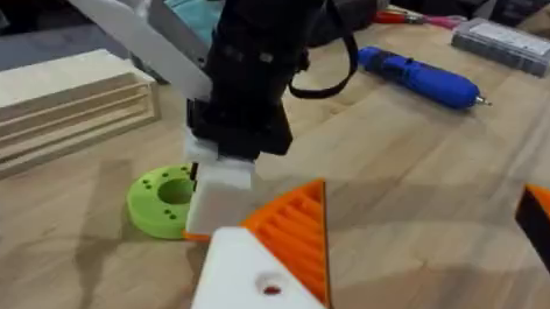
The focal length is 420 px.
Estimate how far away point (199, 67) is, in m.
0.275
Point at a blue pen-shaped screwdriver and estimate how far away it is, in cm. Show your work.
Pixel: (417, 75)
Opposite edges: (417, 94), (428, 64)
Span in the image = sqrt((428 - 417)^2 + (94 - 64)^2) = 32 px
Actual span: about 4.6 cm
Distance = focal length * actual span / span in the image = 420 * 4.6 / 32 = 60.4 cm
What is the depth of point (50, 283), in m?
0.321
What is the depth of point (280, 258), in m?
0.145
